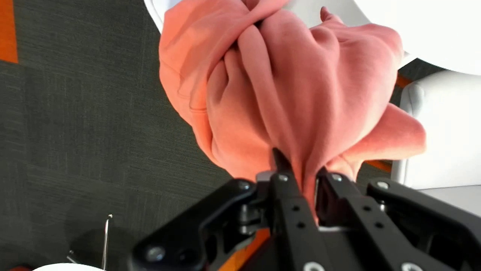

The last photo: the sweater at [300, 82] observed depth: 17.5 centimeters
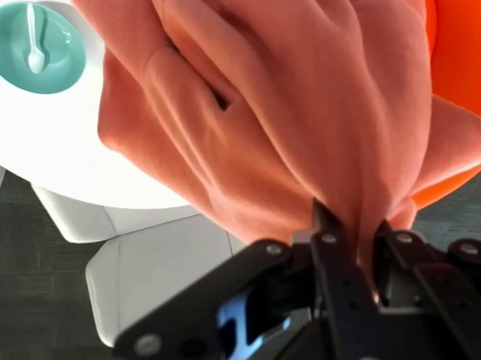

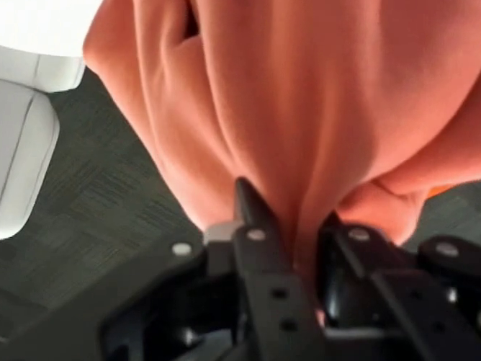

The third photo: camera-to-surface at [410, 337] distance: 9.1 centimeters
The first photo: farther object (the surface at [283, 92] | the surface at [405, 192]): the surface at [283, 92]
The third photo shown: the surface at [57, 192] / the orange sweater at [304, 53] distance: 214.5 centimeters
